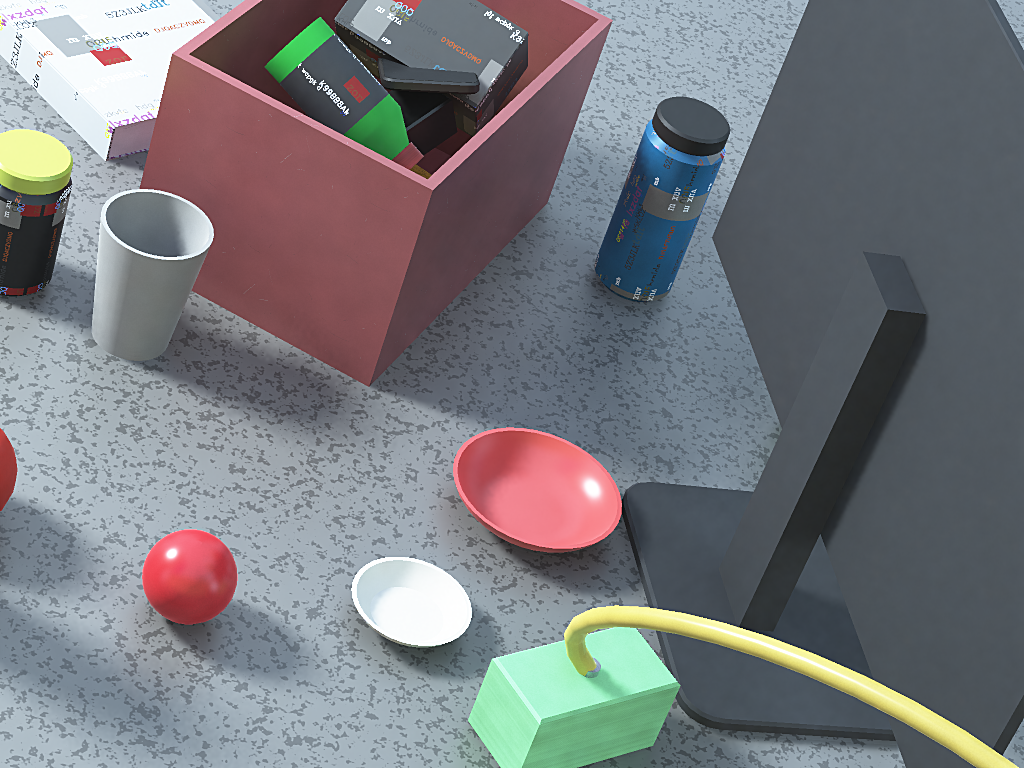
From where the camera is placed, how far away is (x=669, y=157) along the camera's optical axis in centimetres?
192.1

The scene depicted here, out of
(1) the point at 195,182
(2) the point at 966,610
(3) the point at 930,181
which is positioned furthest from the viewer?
(1) the point at 195,182

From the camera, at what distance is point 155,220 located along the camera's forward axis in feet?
5.870

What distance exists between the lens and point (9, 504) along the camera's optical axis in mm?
1654

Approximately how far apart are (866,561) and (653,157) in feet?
1.372

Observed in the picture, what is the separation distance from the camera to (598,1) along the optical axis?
2.334 m

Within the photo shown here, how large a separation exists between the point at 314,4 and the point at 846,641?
23.96 inches

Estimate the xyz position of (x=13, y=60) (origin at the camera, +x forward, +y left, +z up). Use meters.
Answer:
(2.008, 0.373, 0.242)

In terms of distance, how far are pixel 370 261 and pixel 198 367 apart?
13.7 centimetres

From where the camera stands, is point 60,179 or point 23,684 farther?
point 60,179

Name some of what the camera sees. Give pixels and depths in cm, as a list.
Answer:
- monitor (870, 390): 161.9 cm
- bottle (342, 93): 180.4 cm

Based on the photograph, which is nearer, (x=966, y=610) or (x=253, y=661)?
(x=966, y=610)

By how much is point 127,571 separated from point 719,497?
1.404 feet

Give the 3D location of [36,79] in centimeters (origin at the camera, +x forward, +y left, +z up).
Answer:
(199.2, 35.3, 22.6)

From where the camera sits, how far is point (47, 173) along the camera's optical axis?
5.740ft

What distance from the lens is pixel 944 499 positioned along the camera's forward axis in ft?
5.061

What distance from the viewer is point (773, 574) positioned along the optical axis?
5.616 ft

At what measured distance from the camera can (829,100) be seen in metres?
1.751
